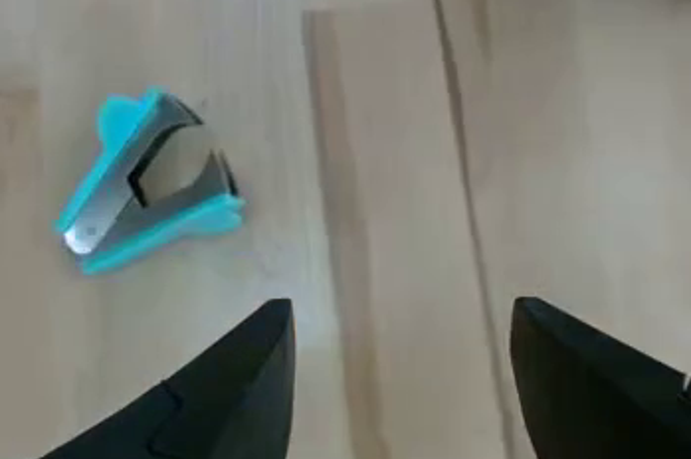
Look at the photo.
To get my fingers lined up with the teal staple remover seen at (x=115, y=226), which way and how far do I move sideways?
left by 8.1 cm
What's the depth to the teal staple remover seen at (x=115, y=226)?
approximately 18.9 cm
